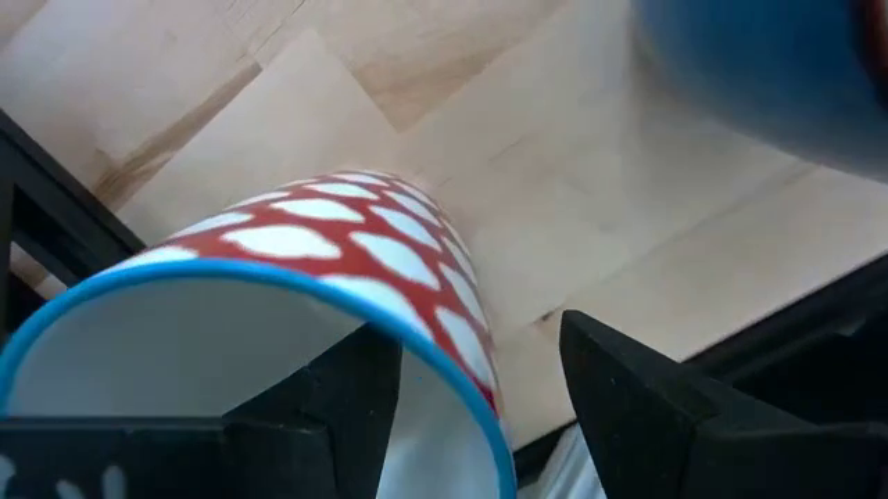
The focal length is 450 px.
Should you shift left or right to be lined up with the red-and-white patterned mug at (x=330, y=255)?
Hmm, left.
